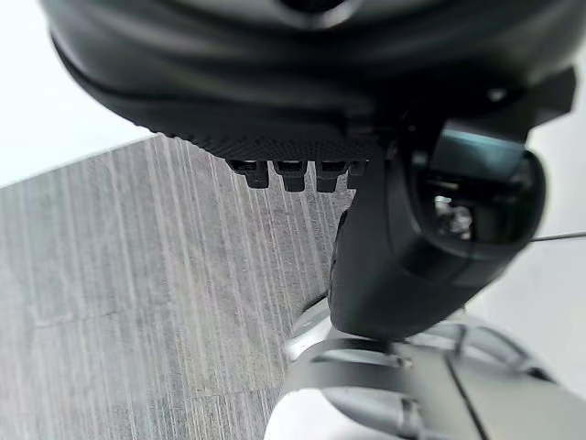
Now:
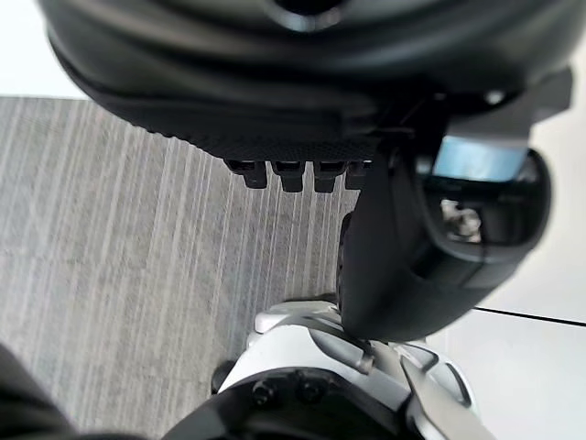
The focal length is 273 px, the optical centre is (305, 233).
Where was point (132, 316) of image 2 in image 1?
[174, 347]
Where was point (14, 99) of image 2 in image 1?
[14, 186]
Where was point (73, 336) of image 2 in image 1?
[132, 378]
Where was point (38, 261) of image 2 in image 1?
[84, 322]
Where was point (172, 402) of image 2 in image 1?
[233, 416]
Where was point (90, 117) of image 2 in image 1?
[79, 179]
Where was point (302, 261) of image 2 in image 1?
[310, 249]
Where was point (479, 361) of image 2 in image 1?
[520, 305]
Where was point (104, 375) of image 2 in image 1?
[168, 405]
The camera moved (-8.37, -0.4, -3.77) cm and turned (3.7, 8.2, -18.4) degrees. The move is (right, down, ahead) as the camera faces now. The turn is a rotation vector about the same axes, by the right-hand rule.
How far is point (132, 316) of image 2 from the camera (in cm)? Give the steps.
Same point in image 1: (174, 347)
Lens distortion: small
Corrected for the turn = (174, 347) rotated by (-3.7, -8.2, 18.4) degrees = (81, 320)
Parallax in x = 81 − 132 = -51 px
Pixels from centre = 81 − 305 = -224 px
Depth = (focal length × move right − pixels from centre × move ahead) ÷ parallax = (273 × (-8.37) − (-224) × (-3.77)) ÷ (-51) = (-2285.01 − 844.48) ÷ (-51) = -3129.49 ÷ (-51) = 61.4 cm
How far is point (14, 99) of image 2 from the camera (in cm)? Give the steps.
Same point in image 1: (14, 186)
Lens distortion: too large to triangulate
Depth by eye ≈ 69.1 cm
